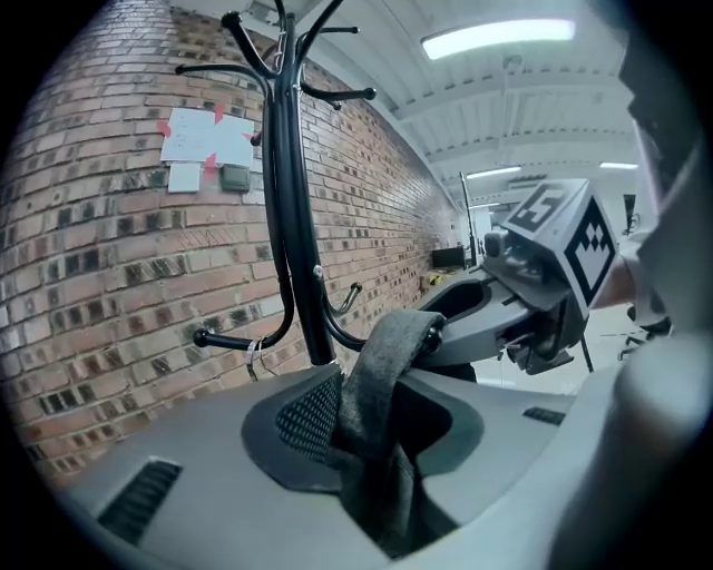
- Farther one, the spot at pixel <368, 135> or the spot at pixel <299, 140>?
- the spot at pixel <368, 135>
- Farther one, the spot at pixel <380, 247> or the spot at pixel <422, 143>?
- the spot at pixel <422, 143>
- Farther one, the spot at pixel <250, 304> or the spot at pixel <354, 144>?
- the spot at pixel <354, 144>
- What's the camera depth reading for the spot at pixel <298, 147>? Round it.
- approx. 16cm
